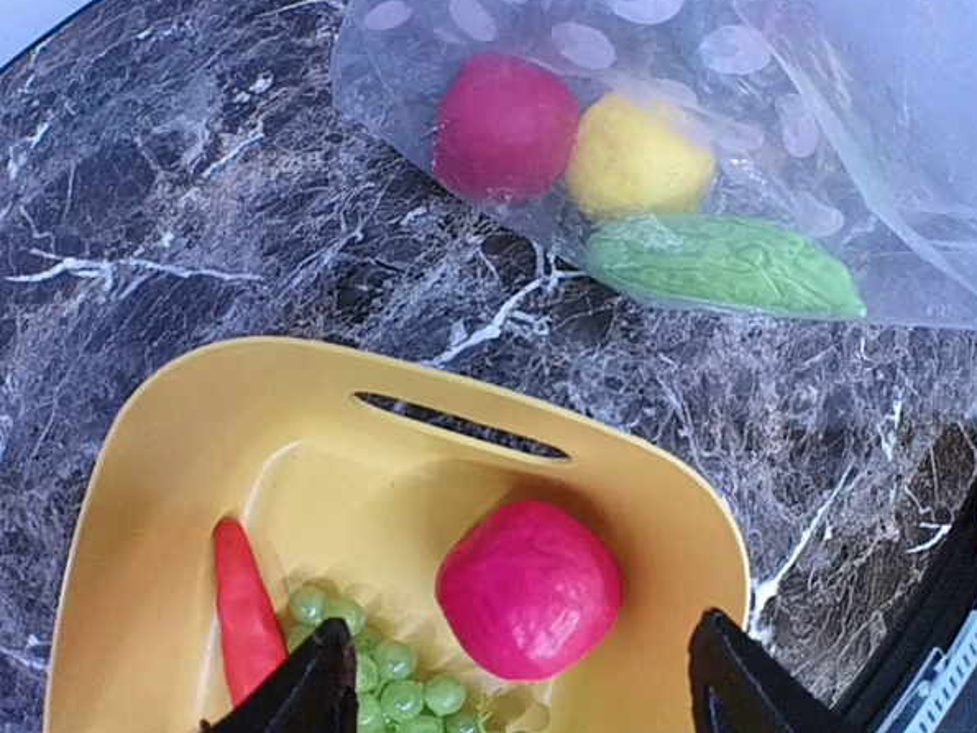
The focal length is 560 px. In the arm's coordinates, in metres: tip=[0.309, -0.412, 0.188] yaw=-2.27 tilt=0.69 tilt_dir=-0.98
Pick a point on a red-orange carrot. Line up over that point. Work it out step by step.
Red-orange carrot: pixel (253, 643)
Going straight down, the gripper lands at: (457, 561)
Error right in the picture ≈ -0.088 m
Error up in the picture ≈ -0.043 m
Picture right, in the arm's axes = (cos(yaw), sin(yaw)) = (cos(-2.27), sin(-2.27)) = (-0.644, -0.765)
Picture up, in the arm's axes = (-sin(yaw), cos(yaw)) = (0.765, -0.644)
Move = error right × picture right + error up × picture up = -0.088 × (-0.644, -0.765) + (-0.043) × (0.765, -0.644) = (0.024, 0.095) m
Target = tip + move = (0.309, -0.412) + (0.024, 0.095) = (0.333, -0.317) m
Distance to move = √(0.024² + 0.095²) = 0.098 m
Lined up before moving (within 0.02 m)? 0.098 ≥ 0.02, so no
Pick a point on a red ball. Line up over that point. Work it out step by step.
Red ball: pixel (509, 112)
Going straight down, the gripper lands at: (457, 561)
Error right in the picture ≈ 0.020 m
Error up in the picture ≈ 0.187 m
Picture right, in the arm's axes = (cos(yaw), sin(yaw)) = (cos(-2.27), sin(-2.27)) = (-0.644, -0.765)
Picture up, in the arm's axes = (-sin(yaw), cos(yaw)) = (0.765, -0.644)
Move = error right × picture right + error up × picture up = 0.020 × (-0.644, -0.765) + 0.187 × (0.765, -0.644) = (0.130, -0.136) m
Target = tip + move = (0.309, -0.412) + (0.130, -0.136) = (0.439, -0.548) m
Distance to move = √(0.130² + (-0.136)²) = 0.188 m
Lined up before moving (within 0.02 m)? 0.188 ≥ 0.02, so no
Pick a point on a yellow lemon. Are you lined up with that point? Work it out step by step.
Yellow lemon: pixel (632, 166)
Going straight down, the gripper lands at: (457, 561)
Error right in the picture ≈ 0.074 m
Error up in the picture ≈ 0.161 m
Picture right, in the arm's axes = (cos(yaw), sin(yaw)) = (cos(-2.27), sin(-2.27)) = (-0.644, -0.765)
Picture up, in the arm's axes = (-sin(yaw), cos(yaw)) = (0.765, -0.644)
Move = error right × picture right + error up × picture up = 0.074 × (-0.644, -0.765) + 0.161 × (0.765, -0.644) = (0.076, -0.160) m
Target = tip + move = (0.309, -0.412) + (0.076, -0.160) = (0.385, -0.572) m
Distance to move = √(0.076² + (-0.160)²) = 0.177 m
Lined up (within 0.02 m)? 0.177 ≥ 0.02, so no
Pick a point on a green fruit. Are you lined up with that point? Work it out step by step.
Green fruit: pixel (731, 262)
Going straight down, the gripper lands at: (457, 561)
Error right in the picture ≈ 0.101 m
Error up in the picture ≈ 0.110 m
Picture right, in the arm's axes = (cos(yaw), sin(yaw)) = (cos(-2.27), sin(-2.27)) = (-0.644, -0.765)
Picture up, in the arm's axes = (-sin(yaw), cos(yaw)) = (0.765, -0.644)
Move = error right × picture right + error up × picture up = 0.101 × (-0.644, -0.765) + 0.110 × (0.765, -0.644) = (0.019, -0.148) m
Target = tip + move = (0.309, -0.412) + (0.019, -0.148) = (0.328, -0.560) m
Distance to move = √(0.019² + (-0.148)²) = 0.149 m
Lined up (within 0.02 m)? 0.149 ≥ 0.02, so no
